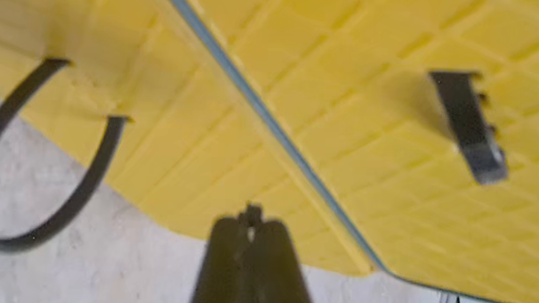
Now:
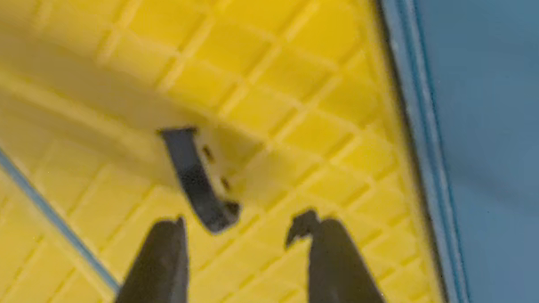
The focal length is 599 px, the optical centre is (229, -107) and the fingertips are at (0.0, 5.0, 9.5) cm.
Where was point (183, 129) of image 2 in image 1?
[461, 73]
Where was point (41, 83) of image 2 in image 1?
[301, 9]
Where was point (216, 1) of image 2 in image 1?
out of view
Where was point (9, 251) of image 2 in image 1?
[224, 151]
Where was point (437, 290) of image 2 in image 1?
out of view
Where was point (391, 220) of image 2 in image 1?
out of view
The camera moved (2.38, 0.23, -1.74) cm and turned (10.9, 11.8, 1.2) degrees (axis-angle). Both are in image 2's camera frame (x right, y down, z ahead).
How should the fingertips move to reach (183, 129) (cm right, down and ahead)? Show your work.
Match in image 1: (461, 73)
Lens distortion: small
With the camera's turn undone = (461, 73) rotated by (-10.9, -11.8, -1.2) degrees = (344, 188)
Parallax in x = 344 - 183 = 161 px
Pixels from centre = 344 - 229 = 115 px
Depth = (focal length * move right - pixels from centre * move ahead) / parallax = (599 * 2.38 - 115 * (-1.74)) / 161 = (1425.62 - (-200.1)) / 161 = 1625.72 / 161 = 10.1 cm
Right of the camera: about -0.8 cm
Down from the camera: about 3.7 cm
Offset = (right, down, depth) - fingertips = (-0.8, 3.7, 10.1) - (0.0, 5.0, 9.5) = (-0.8, -1.3, 0.6) cm
Between the fingers? maybe
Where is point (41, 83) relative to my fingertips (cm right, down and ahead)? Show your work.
Match in image 1: (301, 9)
Lens distortion: small
With the camera's turn undone = (301, 9) rotated by (-10.9, -11.8, -1.2) degrees = (181, 133)
Parallax in x = 181 - 41 = 140 px
Pixels from centre = 181 - 229 = -48 px
Depth = (focal length * move right - pixels from centre * move ahead) / parallax = (599 * 2.38 - (-48) * (-1.74)) / 140 = (1425.62 - 83.52) / 140 = 1342.1 / 140 = 9.6 cm
Right of the camera: about -3.0 cm
Down from the camera: about 2.9 cm
Offset = (right, down, depth) - fingertips = (-3.0, 2.9, 9.6) - (0.0, 5.0, 9.5) = (-3.0, -2.1, 0.1) cm
Between the fingers? no
